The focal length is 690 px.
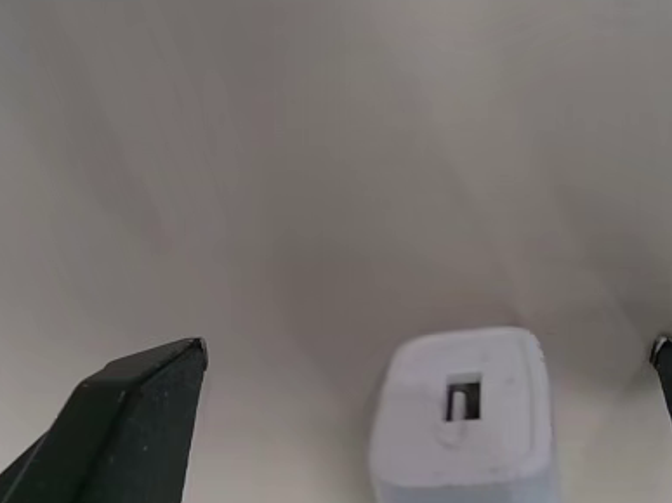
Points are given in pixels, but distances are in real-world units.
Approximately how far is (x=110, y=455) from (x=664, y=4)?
85 millimetres

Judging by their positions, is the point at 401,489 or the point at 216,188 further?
the point at 216,188

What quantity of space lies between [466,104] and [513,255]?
0.080ft

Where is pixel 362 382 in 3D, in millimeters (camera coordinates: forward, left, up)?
(117, -5, -23)

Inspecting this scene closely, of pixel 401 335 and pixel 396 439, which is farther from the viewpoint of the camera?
pixel 401 335

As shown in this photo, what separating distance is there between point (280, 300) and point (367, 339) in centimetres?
1.6

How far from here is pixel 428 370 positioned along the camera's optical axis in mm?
97

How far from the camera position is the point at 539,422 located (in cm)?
8.7

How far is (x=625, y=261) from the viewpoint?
10.2cm

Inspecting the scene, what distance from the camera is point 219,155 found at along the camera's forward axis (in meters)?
0.11

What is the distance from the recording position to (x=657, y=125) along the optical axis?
0.306 feet

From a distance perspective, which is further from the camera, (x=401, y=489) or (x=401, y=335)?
(x=401, y=335)

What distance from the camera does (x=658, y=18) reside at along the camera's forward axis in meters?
0.09

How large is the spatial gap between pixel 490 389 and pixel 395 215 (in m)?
0.03

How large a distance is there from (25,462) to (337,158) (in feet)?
0.20

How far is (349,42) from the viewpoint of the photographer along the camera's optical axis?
0.320 ft

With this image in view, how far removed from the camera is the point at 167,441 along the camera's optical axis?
3.39 inches

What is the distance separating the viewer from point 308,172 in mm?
107

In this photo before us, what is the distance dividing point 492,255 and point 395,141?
2.3cm

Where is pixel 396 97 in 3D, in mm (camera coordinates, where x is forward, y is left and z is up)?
(100, -9, 22)

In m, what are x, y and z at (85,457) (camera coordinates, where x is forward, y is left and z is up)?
(0.065, 0.024, -0.020)
